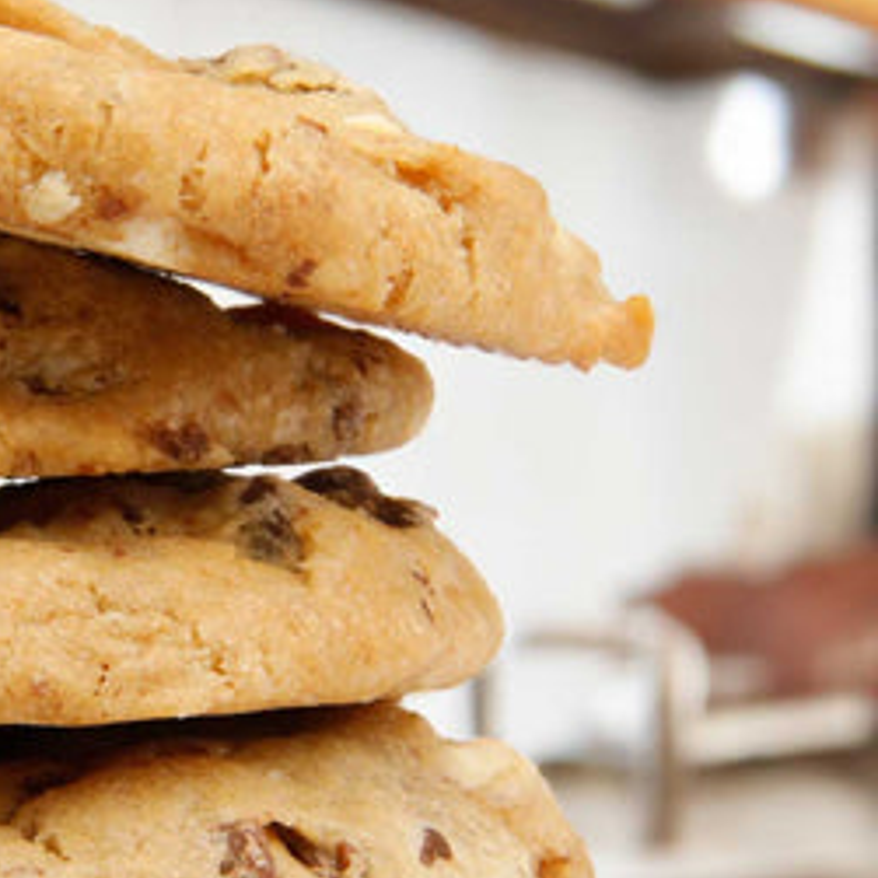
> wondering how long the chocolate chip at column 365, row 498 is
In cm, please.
The physical length of the chocolate chip at column 365, row 498 comes to roughly 1.1 cm.
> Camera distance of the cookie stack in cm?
By my estimate, the cookie stack is 27.2 cm from the camera.
